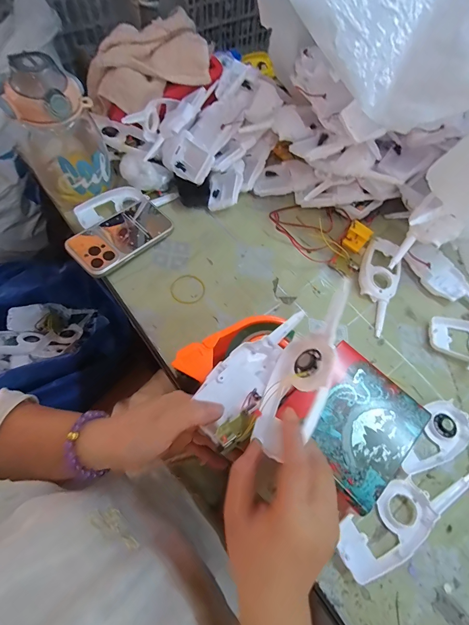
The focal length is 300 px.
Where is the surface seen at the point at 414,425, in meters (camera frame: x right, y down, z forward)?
(0.167, 0.106, 0.283)

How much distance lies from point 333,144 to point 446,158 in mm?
165

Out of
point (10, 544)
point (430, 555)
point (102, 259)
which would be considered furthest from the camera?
point (102, 259)

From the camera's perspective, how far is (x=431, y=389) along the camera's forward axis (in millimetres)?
393

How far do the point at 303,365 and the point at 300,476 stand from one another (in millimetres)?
88

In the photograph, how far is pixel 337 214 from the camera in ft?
1.705

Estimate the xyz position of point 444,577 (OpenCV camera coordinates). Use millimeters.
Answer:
(212, 268, 307)

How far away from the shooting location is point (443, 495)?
325 mm

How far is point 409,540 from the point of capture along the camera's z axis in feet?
1.030

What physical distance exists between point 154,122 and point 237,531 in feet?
1.817

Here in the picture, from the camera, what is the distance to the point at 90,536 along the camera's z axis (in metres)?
0.235

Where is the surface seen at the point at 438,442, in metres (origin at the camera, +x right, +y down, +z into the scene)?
(0.245, 0.156, 0.364)

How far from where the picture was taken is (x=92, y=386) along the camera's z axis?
56.9 centimetres

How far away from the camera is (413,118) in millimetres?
331

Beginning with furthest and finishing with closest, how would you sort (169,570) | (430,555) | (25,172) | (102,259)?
(25,172) > (102,259) > (430,555) > (169,570)

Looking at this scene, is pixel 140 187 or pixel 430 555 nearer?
pixel 430 555

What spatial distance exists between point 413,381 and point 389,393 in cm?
13.6

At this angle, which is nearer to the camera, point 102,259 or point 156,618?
point 156,618

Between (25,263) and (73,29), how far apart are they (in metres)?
0.608

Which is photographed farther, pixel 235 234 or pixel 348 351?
pixel 235 234

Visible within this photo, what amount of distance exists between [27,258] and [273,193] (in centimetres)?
56.3

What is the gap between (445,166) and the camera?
1.138 ft

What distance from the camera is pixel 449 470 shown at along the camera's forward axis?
1.169 ft
